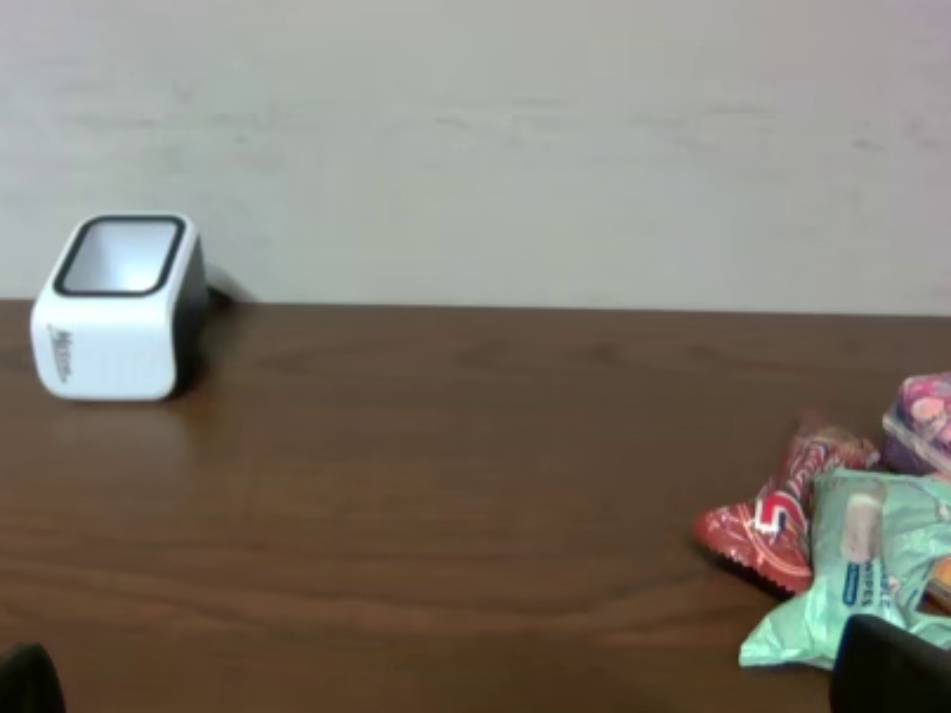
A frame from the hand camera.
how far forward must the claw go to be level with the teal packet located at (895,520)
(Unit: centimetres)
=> 20.4
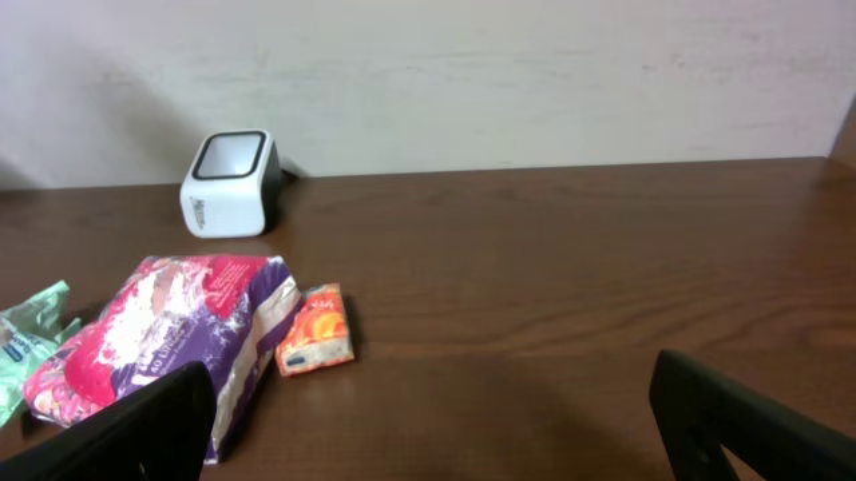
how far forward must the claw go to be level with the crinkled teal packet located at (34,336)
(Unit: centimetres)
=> 15.7
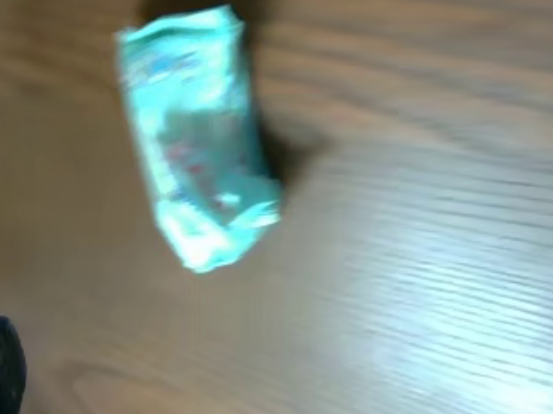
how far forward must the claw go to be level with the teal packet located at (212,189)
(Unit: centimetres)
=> 13.3
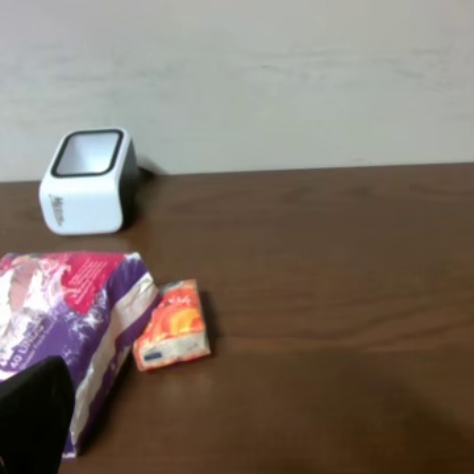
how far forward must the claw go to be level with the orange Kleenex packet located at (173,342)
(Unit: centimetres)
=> 16.6
